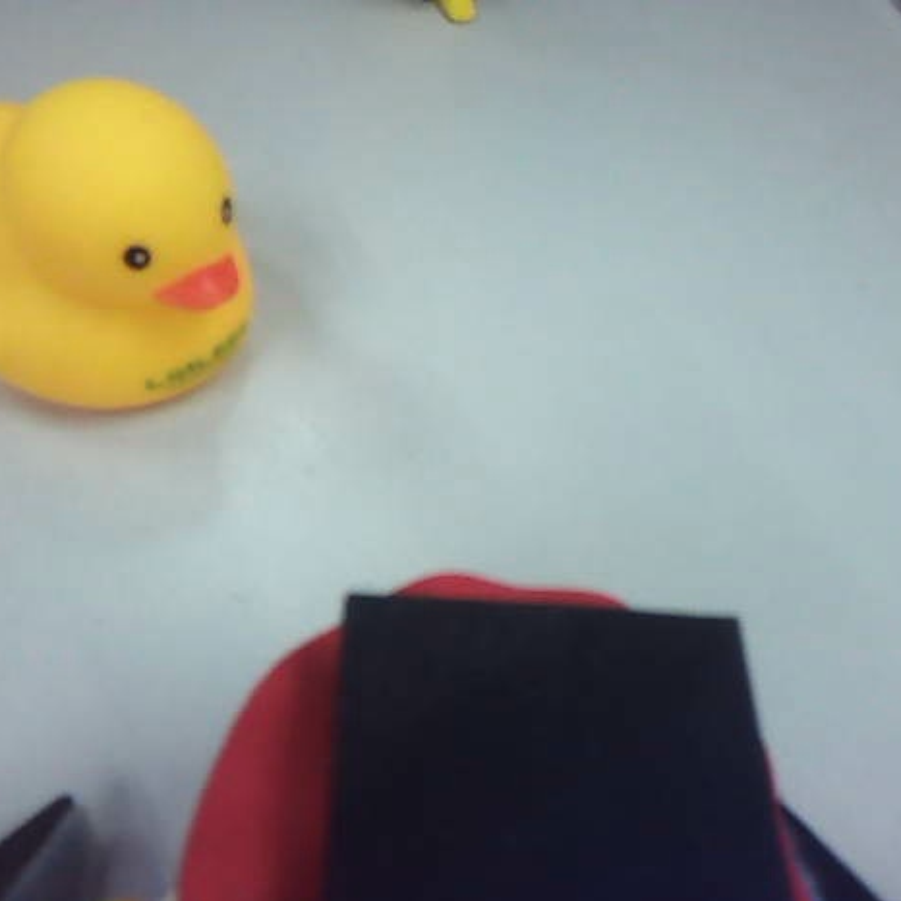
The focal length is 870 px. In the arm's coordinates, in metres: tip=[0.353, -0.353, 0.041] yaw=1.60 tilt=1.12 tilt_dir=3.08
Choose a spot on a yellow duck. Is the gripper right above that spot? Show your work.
Yellow duck: at (80, 240)
Spot straight below the gripper: (402, 844)
Error right in the image ≈ -0.047 m
Error up in the image ≈ 0.057 m
Image right, in the arm's axes = (cos(yaw), sin(yaw)) = (cos(1.60), sin(1.60)) = (-0.029, 1.000)
Image up, in the arm's axes = (-sin(yaw), cos(yaw)) = (-1.000, -0.029)
Move = error right * image right + error up * image up = -0.047 * (-0.029, 1.000) + 0.057 * (-1.000, -0.029) = (-0.056, -0.049) m
New position = tip + move = (0.353, -0.353) + (-0.056, -0.049) = (0.297, -0.402) m
Length of the move = sqrt((-0.056)^2 + (-0.049)^2) = 0.074 m
Lined up (within 0.02 m)? 0.074 >= 0.02, so no
